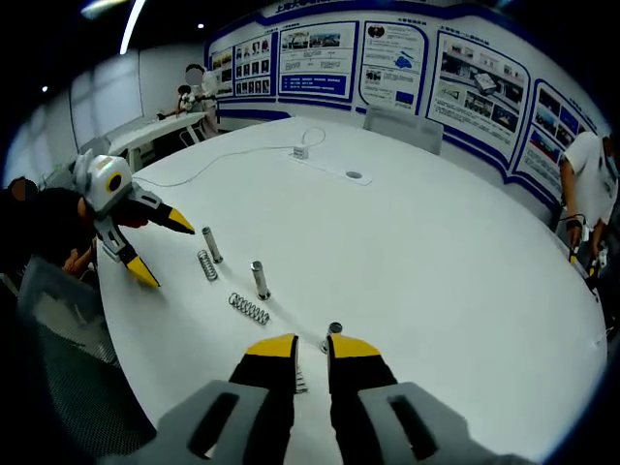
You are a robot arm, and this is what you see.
Does the surface at [433, 168] sit beyond the 30 centimetres mark from the camera? Answer: Yep.
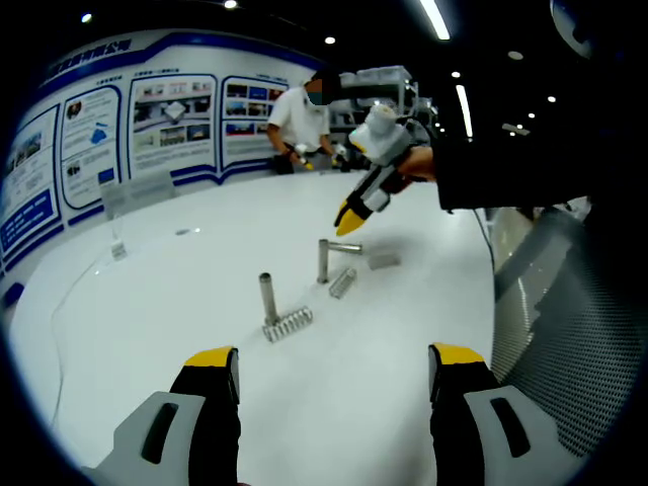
Does the surface at [245, 337] sit beyond the 30 centimetres mark from the camera? Answer: Nope.
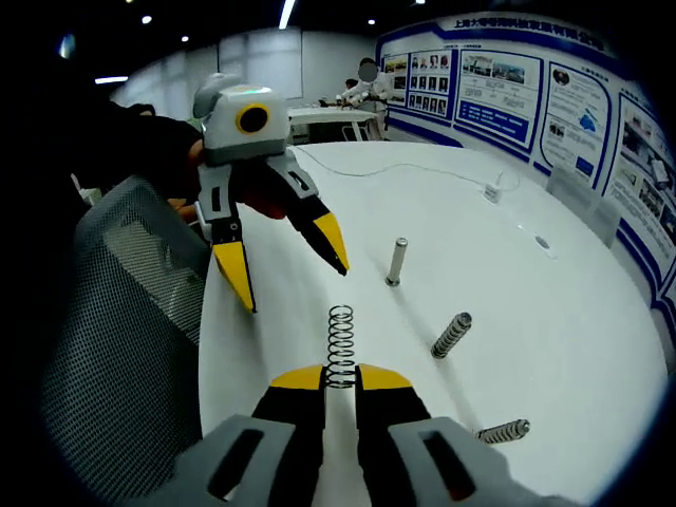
Does the surface at [322, 299] sit beyond the 16 centimetres mark from the camera? Answer: Yep.
